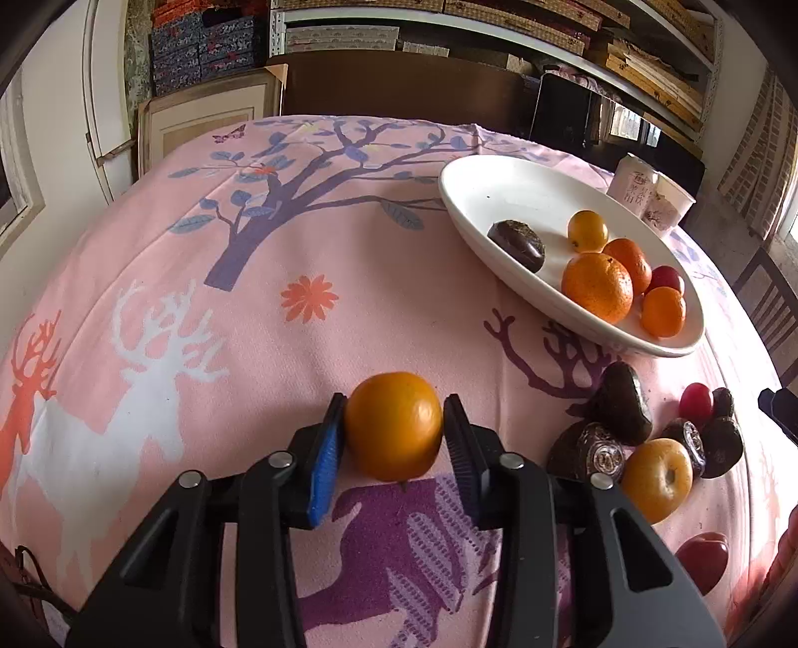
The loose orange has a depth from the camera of 9.4 cm.
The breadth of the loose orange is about 3.4 cm.
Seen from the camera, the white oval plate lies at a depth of 26.6 cm.
